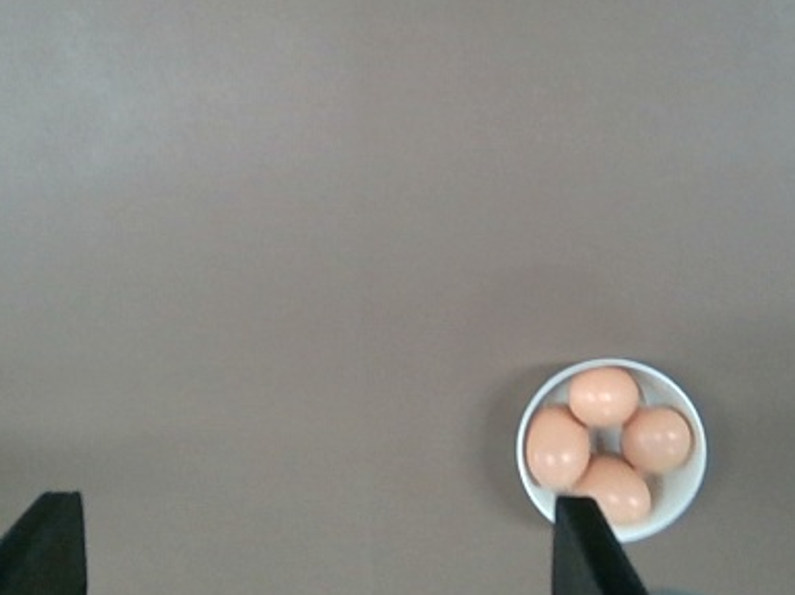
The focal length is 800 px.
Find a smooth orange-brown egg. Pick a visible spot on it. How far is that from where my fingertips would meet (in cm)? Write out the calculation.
Where the fingertips would meet: at (326, 513), depth ≈ 16.4 cm
Smooth orange-brown egg: at (610, 482), depth ≈ 50.5 cm
Forward = object depth - fingertip depth = 50.5 - 16.4 = 34.1 cm
Right of the fingertips ≈ 15.8 cm
Down from the fingertips ≈ 10.5 cm
Total distance = √(forward² + right² + down²) = √(34.1² + 15.8² + 10.5²) = 39.0 cm
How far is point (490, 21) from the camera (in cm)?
54.2
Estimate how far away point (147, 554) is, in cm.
58.5
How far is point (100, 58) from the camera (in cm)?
56.5
